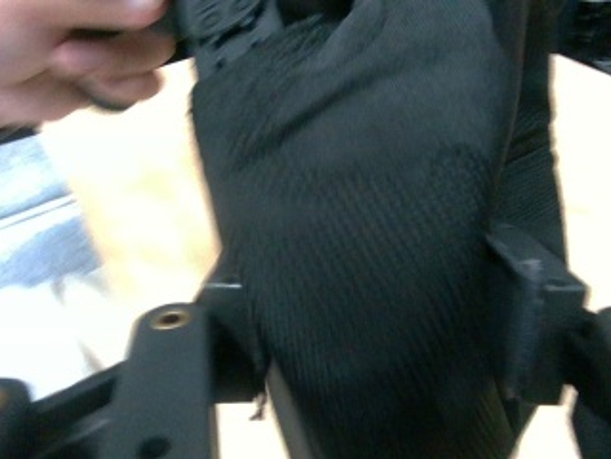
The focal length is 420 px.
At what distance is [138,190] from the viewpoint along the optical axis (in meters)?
0.391

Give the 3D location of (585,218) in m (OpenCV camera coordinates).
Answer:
(0.238, -0.009, 0.335)

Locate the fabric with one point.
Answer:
(359, 144)

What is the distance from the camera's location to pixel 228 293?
0.077m

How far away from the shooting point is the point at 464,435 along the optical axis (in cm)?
8.1

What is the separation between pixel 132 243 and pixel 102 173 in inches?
4.28

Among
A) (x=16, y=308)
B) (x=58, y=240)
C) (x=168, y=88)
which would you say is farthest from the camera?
(x=168, y=88)

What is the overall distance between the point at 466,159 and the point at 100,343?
0.283 metres

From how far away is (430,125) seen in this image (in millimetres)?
77

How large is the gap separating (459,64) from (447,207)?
0.092ft

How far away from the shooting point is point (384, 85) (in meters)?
0.079

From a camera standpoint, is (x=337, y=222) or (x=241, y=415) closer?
(x=337, y=222)

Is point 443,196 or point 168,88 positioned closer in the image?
point 443,196

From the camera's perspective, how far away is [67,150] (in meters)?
0.439

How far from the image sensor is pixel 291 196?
0.258 ft

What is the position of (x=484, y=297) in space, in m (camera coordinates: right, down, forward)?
(0.036, 0.014, 0.081)

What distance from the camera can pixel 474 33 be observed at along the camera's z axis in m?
0.079

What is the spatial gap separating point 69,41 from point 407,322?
0.158m
